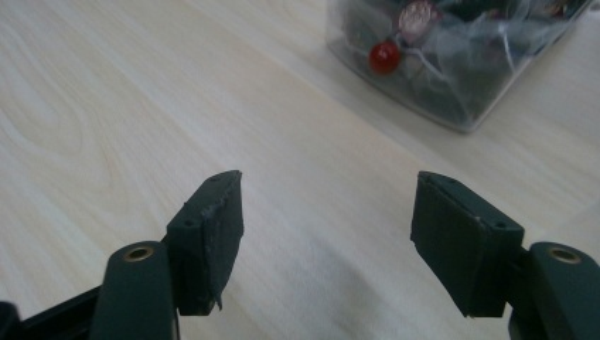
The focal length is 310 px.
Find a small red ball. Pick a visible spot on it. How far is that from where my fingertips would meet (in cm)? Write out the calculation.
Where the fingertips would meet: pixel (323, 187), depth ≈ 11.2 cm
Small red ball: pixel (384, 55), depth ≈ 16.4 cm
Ahead = object depth − fingertip depth = 16.4 − 11.2 = 5.2 cm
Right of the fingertips ≈ 3.6 cm
Down from the fingertips ≈ -6.7 cm
Total distance = √(ahead² + right² + down²) = √(5.2² + 3.6² + (-6.7)²) = 9.2 cm
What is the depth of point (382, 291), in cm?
12.8
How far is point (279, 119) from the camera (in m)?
0.18
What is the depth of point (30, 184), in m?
0.14
